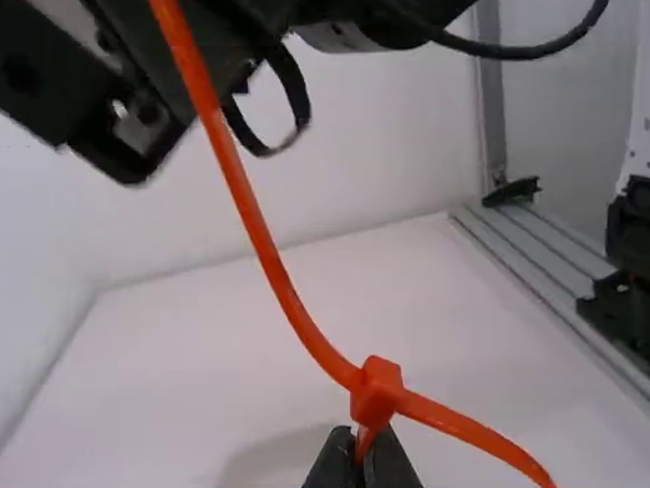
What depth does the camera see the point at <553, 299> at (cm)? About 57 cm.
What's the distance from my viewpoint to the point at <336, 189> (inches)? About 36 in.
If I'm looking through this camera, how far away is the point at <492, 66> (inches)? About 32 in.
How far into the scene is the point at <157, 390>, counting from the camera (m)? About 0.62 m.
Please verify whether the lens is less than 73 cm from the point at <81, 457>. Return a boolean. True
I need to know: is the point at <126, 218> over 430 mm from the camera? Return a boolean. True
